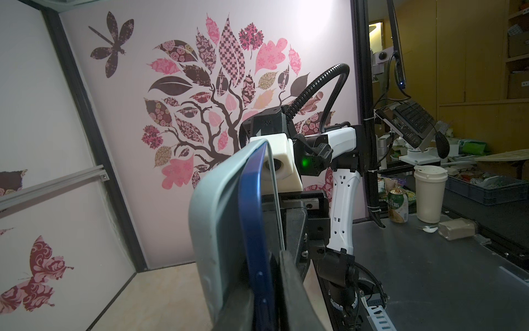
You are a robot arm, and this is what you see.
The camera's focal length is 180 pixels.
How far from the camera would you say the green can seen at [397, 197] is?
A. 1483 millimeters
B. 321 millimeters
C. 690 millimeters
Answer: C.
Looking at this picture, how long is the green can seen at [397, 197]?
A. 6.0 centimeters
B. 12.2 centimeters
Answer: B.
